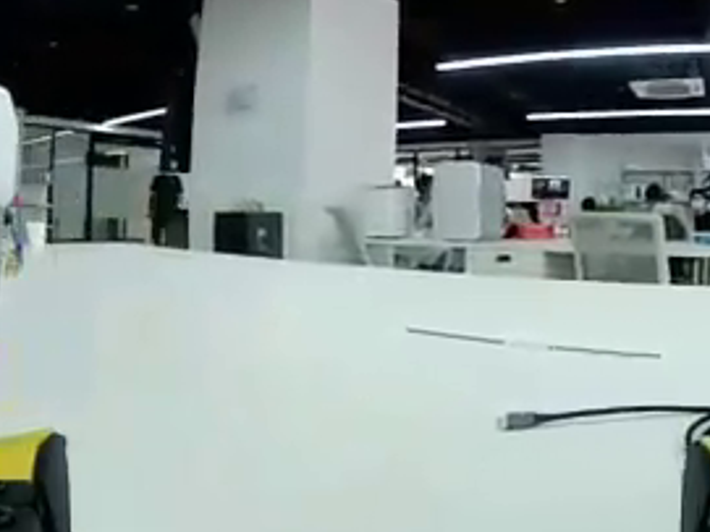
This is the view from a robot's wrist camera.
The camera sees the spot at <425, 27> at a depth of 14.9 ft.
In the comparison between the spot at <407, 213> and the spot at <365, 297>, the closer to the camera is the spot at <365, 297>.
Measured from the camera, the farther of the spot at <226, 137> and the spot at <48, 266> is the spot at <226, 137>.
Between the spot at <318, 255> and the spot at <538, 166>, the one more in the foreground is the spot at <318, 255>.
